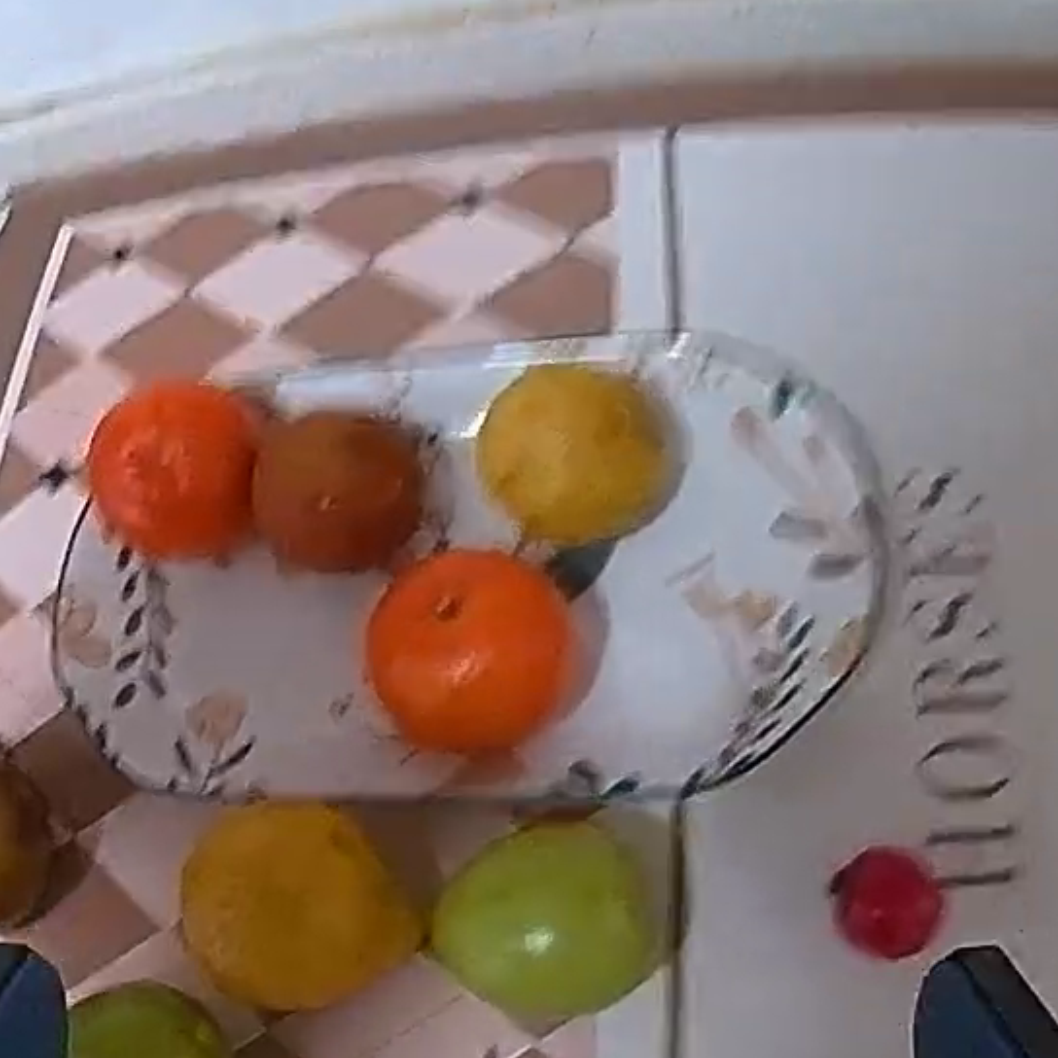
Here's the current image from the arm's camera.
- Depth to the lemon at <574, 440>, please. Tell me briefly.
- The camera sees the lemon at <574, 440> at a depth of 35 cm.
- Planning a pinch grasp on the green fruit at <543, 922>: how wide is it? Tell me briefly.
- The span of the green fruit at <543, 922> from edge to edge is 6 cm.
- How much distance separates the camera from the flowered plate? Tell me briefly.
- The flowered plate is at a depth of 37 cm.
